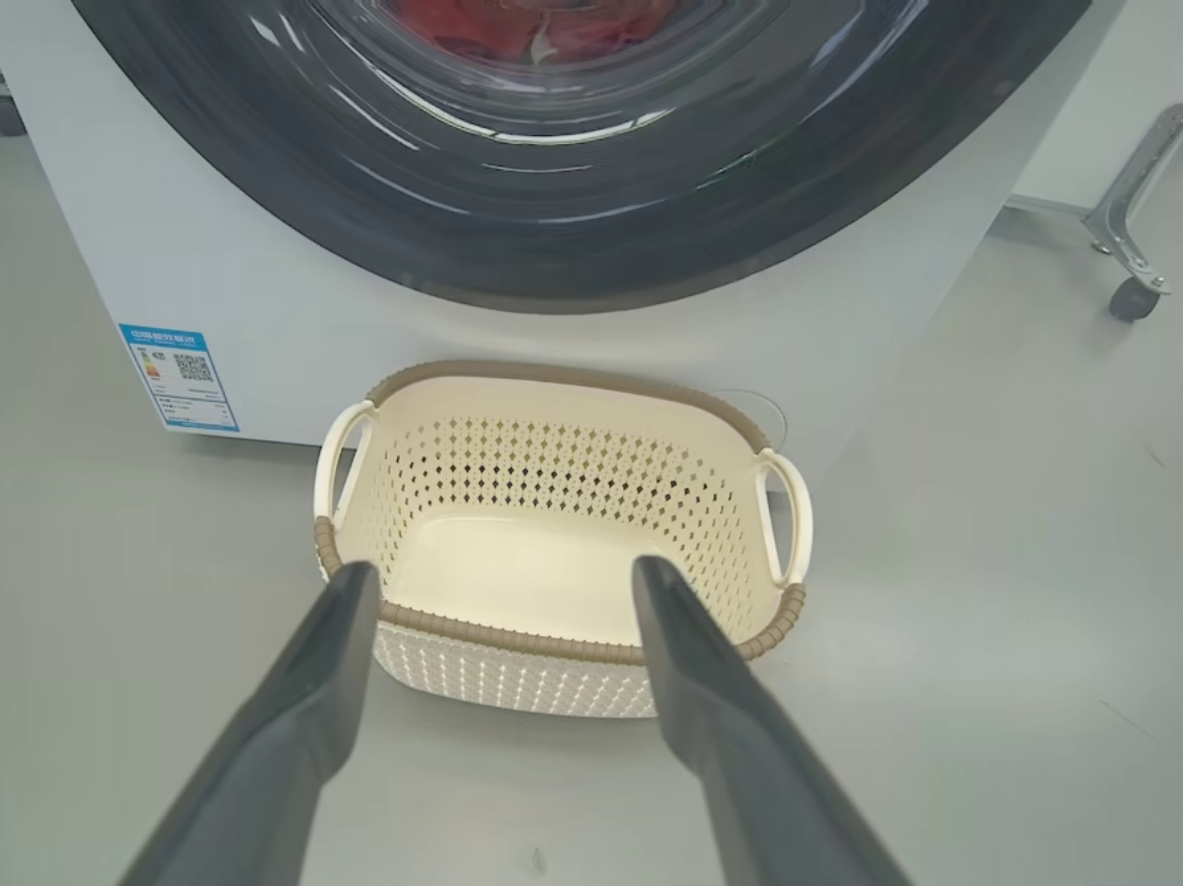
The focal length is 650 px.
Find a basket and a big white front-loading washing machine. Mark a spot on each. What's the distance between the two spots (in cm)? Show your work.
Basket: pixel (540, 474), depth ≈ 54.8 cm
Big white front-loading washing machine: pixel (670, 189), depth ≈ 33.3 cm
Gap in the image plane ≈ 14.6 cm
Depth gap = 54.8 − 33.3 = 21.5 cm
Distance = √(gap in the image plane² + depth gap²) = √(14.6² + 21.5²) = 26.0 cm
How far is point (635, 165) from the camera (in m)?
0.331
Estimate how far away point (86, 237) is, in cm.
42.4
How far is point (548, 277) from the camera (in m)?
0.366
